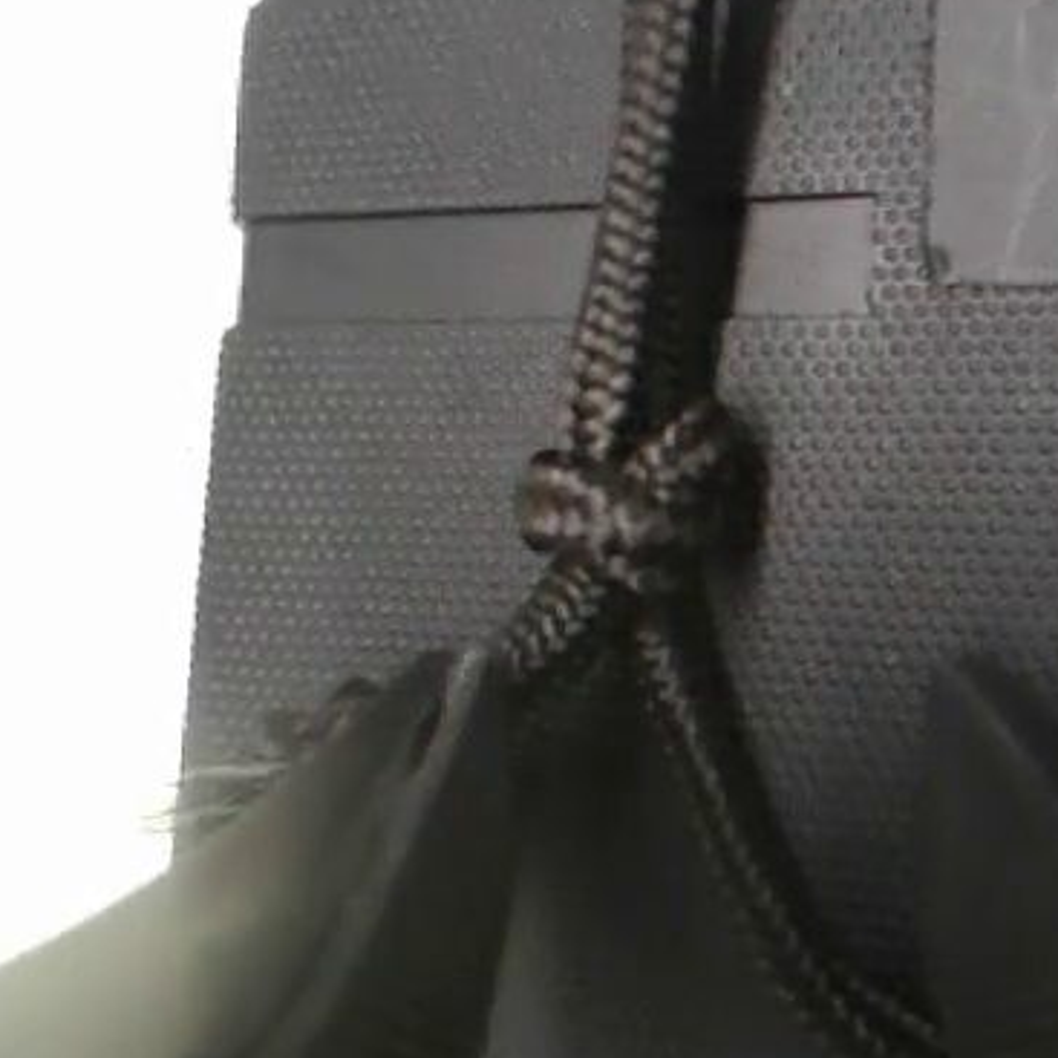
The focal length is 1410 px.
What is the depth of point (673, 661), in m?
0.13
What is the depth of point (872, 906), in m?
0.12
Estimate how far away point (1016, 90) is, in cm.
12.5
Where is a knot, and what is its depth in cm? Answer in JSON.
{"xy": [644, 517], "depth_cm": 12.5}
